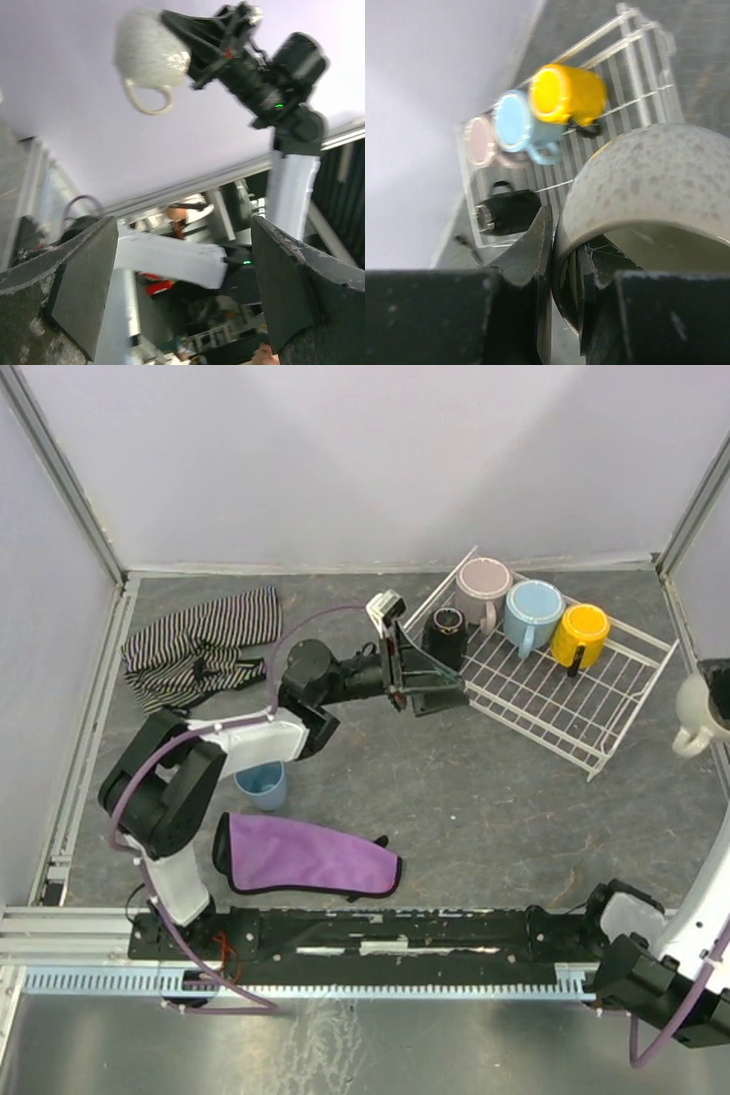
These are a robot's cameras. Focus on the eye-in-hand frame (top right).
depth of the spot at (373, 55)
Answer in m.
0.520
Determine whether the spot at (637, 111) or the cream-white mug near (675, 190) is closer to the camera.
cream-white mug near (675, 190)
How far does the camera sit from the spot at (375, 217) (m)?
0.778
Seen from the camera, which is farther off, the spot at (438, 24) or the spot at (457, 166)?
spot at (457, 166)
